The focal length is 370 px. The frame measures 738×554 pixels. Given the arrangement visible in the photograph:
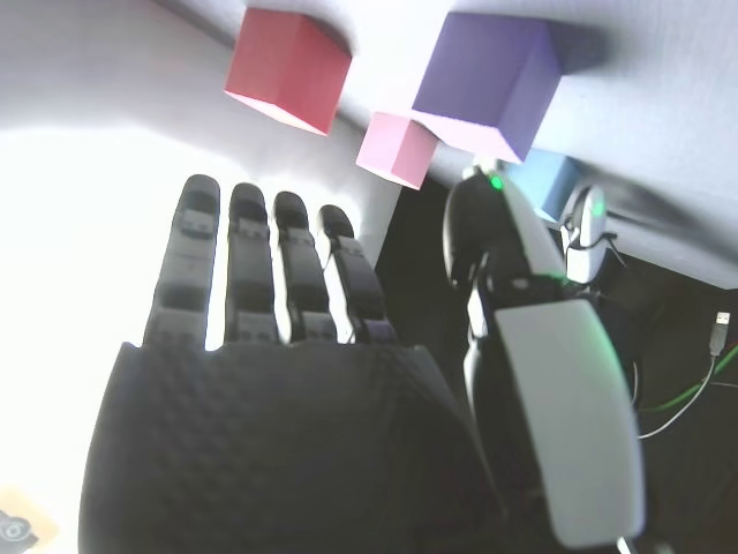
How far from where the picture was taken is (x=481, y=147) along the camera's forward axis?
212 mm

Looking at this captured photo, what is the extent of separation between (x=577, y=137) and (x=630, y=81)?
0.109m

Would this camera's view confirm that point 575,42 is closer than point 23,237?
Yes

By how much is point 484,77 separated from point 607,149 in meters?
0.178

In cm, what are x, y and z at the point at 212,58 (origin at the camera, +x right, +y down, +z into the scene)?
(-18.2, -27.6, 41.0)

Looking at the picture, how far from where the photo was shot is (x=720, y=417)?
2.526 ft

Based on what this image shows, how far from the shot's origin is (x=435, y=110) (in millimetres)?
186

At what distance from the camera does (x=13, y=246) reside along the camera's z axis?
33.1 centimetres

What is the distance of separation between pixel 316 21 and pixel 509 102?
17.8 centimetres

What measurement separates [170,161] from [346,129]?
1.015 ft

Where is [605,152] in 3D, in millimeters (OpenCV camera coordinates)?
(198, -121, 300)

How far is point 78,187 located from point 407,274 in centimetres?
77.3

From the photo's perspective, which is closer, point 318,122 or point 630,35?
point 630,35

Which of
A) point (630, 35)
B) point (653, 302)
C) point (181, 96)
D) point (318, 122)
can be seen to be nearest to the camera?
point (630, 35)

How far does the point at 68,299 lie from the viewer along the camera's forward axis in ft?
1.260

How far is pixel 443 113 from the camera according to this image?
184 mm

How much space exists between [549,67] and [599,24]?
0.035m

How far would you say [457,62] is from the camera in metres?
0.183

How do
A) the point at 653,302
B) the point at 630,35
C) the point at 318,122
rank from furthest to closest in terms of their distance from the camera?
the point at 653,302, the point at 318,122, the point at 630,35

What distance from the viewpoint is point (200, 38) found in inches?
15.39

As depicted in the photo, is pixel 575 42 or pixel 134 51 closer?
pixel 575 42

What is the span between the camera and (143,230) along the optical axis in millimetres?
421

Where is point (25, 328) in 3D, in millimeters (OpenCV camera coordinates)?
(-359, 32, 363)
